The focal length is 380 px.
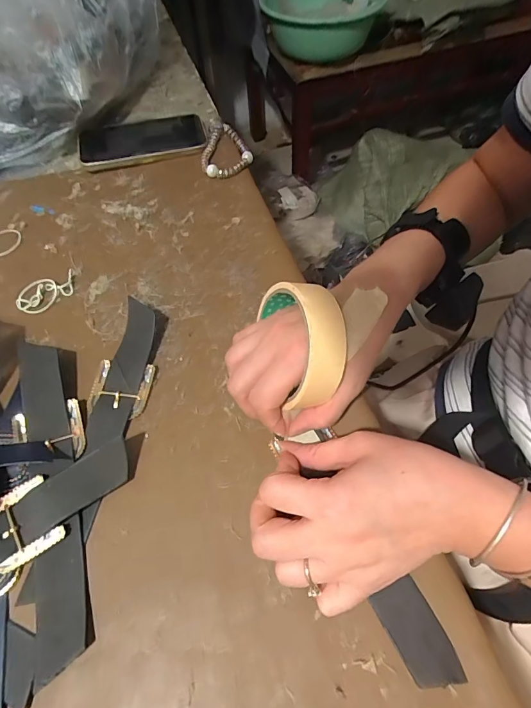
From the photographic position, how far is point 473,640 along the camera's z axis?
0.23 meters

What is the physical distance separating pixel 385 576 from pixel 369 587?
0.01m

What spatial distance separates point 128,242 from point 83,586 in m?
0.32

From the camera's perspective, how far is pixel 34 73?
0.42 meters

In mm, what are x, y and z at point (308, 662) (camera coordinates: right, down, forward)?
(25, 179, 223)

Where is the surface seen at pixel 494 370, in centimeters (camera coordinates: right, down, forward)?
(20.9, 1.5, 35.1)

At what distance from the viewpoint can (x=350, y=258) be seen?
1202 millimetres

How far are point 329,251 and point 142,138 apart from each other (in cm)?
75.0

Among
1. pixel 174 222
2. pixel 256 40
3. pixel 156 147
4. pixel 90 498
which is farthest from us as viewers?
pixel 256 40

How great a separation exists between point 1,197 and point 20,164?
0.180ft

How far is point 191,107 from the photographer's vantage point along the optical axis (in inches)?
21.56

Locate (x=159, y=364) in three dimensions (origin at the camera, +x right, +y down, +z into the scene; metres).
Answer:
(-0.091, 0.009, 0.331)

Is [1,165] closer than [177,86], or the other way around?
[1,165]

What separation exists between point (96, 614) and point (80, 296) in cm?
26.6

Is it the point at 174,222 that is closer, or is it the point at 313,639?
the point at 313,639

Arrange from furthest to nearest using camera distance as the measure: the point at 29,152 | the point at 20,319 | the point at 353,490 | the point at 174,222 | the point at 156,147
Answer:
the point at 156,147
the point at 29,152
the point at 174,222
the point at 20,319
the point at 353,490

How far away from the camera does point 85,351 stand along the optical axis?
0.34 m

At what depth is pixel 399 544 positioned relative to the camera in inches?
8.54

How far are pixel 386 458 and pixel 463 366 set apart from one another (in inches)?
9.84

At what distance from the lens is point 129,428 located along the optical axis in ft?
0.98

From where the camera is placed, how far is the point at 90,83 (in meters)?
0.47

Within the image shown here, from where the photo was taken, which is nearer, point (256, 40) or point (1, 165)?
point (1, 165)

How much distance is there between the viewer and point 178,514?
26.8 cm
